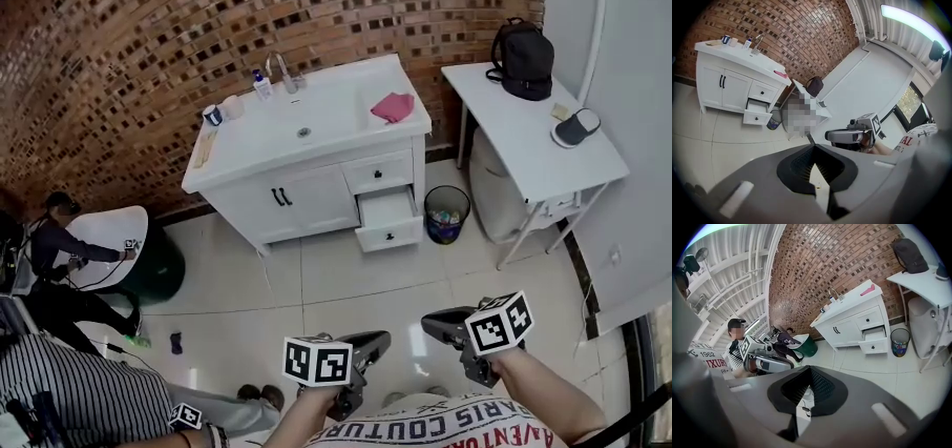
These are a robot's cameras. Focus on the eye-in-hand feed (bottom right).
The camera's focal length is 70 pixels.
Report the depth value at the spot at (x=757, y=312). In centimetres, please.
296.1 centimetres
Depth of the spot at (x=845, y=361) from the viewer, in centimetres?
104.3 centimetres
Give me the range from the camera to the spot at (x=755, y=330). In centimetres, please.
410.3 centimetres
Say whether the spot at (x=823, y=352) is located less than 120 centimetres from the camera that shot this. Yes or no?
no
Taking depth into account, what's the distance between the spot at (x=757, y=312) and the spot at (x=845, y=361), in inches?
171.5 inches
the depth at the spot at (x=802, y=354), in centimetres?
198.5 centimetres
